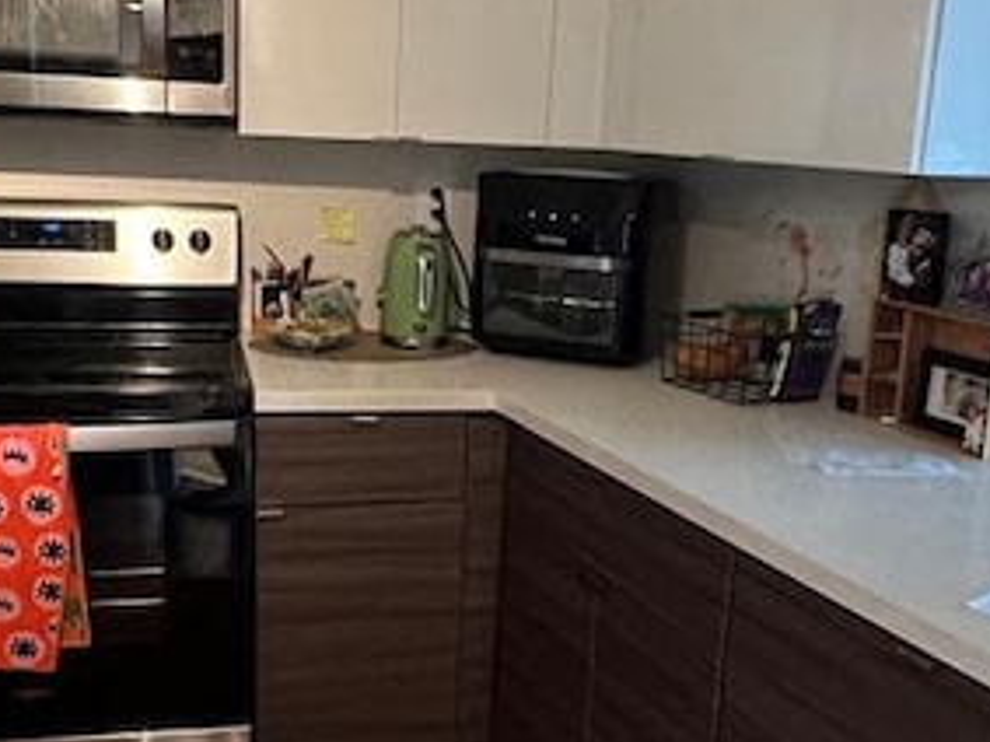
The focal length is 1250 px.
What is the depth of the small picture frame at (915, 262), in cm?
215.2
